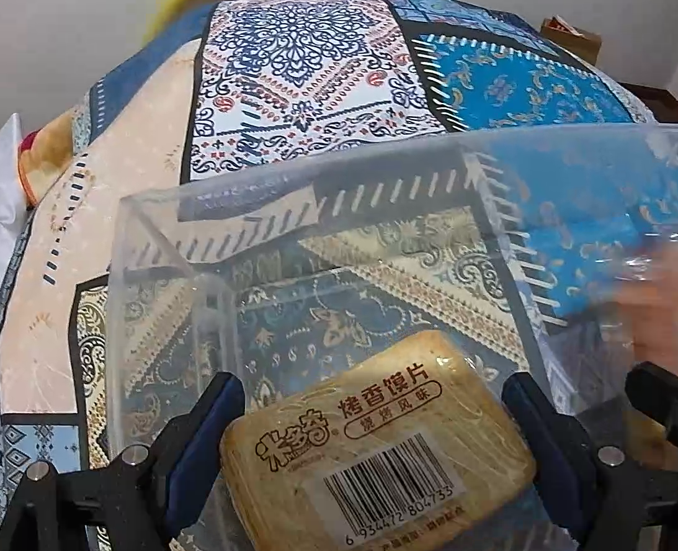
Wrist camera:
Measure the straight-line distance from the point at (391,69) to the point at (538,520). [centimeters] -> 28.8 centimeters.
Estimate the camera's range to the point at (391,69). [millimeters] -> 247 millimeters.
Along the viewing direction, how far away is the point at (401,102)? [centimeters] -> 23.3 centimeters.
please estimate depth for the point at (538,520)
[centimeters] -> 12.0 centimeters.
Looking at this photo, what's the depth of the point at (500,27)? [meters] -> 0.320 meters.
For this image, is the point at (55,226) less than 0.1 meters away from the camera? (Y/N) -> N.
